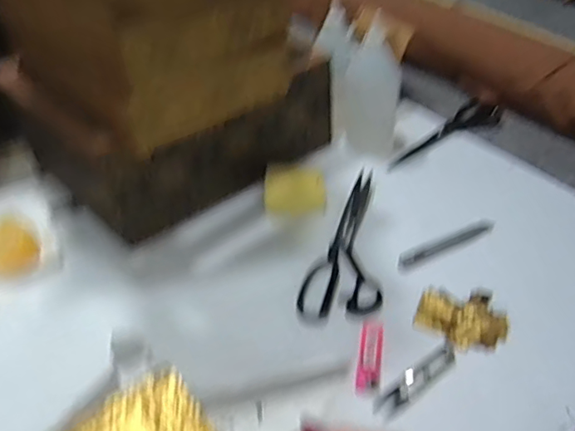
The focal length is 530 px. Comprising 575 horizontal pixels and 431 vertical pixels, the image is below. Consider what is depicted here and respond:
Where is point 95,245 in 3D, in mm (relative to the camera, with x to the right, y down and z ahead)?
(-214, 35, 671)

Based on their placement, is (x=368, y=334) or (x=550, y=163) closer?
(x=368, y=334)

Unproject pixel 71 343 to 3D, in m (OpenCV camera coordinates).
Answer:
(-0.204, 0.126, 0.572)

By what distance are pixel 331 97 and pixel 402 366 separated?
0.416 meters

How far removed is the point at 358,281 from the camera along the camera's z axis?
60.3cm

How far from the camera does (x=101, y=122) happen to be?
0.568 m

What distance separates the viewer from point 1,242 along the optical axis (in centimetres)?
65.2

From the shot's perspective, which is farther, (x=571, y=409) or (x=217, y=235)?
(x=217, y=235)

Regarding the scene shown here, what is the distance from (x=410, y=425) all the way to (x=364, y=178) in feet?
1.149

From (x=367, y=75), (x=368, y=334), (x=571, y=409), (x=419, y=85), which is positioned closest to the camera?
(x=571, y=409)

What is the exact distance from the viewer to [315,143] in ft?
2.568

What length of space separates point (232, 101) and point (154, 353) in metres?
0.275

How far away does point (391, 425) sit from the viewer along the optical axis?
1.580ft

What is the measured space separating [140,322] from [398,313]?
0.873 ft

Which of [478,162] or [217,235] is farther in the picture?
[478,162]

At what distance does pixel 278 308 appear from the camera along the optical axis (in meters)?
0.584

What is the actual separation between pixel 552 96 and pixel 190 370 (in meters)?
0.648

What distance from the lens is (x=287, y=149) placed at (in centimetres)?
74.3

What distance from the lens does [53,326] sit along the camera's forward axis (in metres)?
0.590

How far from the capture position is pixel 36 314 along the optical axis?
23.72 inches

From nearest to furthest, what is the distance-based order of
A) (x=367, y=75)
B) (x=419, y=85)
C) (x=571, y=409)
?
(x=571, y=409) → (x=367, y=75) → (x=419, y=85)

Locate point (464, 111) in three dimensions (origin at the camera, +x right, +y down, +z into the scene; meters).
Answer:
(0.299, -0.177, 0.857)

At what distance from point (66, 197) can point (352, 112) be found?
390 millimetres
